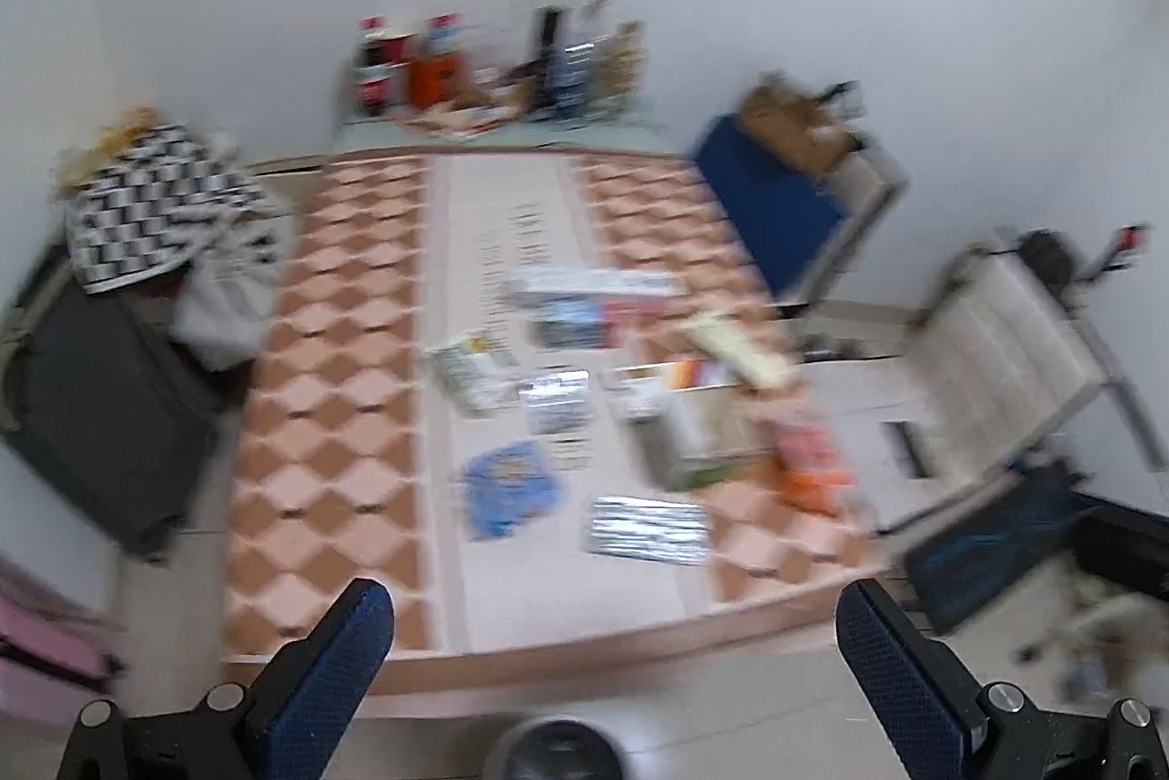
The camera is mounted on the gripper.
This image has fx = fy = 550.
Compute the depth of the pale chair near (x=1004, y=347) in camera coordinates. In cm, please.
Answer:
95.3 centimeters from the camera.
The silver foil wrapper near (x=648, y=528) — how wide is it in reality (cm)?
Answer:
My estimate is 6.2 centimeters.
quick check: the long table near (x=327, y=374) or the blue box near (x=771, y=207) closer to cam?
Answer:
The long table, it seems.
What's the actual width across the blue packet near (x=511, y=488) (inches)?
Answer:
Around 4.0 inches across.
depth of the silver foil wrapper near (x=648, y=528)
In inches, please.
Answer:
20.9 inches or so.
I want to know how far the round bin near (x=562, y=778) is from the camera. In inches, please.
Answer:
Around 33.8 inches.
